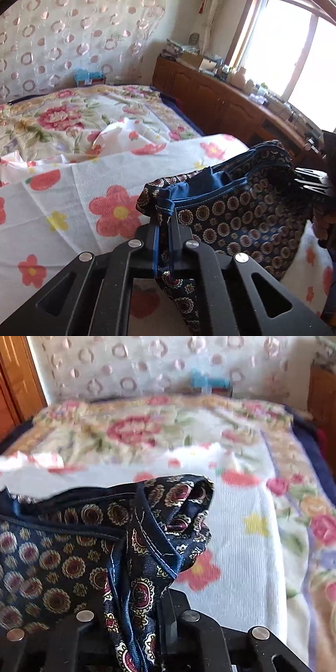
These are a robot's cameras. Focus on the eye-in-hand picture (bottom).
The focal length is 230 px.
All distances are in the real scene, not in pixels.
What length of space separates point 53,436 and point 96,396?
41.41 inches

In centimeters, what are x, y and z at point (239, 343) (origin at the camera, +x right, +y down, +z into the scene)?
(57.7, -120.6, 136.7)

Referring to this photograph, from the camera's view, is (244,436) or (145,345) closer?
(244,436)

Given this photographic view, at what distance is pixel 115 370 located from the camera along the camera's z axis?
1712mm

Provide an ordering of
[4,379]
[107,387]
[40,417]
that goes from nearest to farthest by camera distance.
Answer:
[4,379] < [40,417] < [107,387]

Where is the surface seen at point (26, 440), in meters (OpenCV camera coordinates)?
(-0.751, -0.361, 1.048)

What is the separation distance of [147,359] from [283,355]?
1081mm

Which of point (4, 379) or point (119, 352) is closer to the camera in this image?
point (4, 379)

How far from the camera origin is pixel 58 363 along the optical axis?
5.498 ft

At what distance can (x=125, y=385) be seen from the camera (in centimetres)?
180.4

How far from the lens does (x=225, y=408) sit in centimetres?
114.3

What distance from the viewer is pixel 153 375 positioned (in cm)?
170.6

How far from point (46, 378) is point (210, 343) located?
1.536 meters

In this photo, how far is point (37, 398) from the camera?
6.100 ft

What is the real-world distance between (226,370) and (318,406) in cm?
76.7

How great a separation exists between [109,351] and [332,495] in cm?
185.3

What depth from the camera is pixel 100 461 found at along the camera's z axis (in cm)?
88.9

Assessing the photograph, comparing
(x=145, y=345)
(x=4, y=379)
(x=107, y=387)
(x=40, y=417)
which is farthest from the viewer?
(x=107, y=387)

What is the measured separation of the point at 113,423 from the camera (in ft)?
3.700

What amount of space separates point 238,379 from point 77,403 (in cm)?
122.3

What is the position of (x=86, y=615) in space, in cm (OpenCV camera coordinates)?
(-3.2, 4.5, 8.1)

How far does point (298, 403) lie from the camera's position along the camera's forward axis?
1.575 m
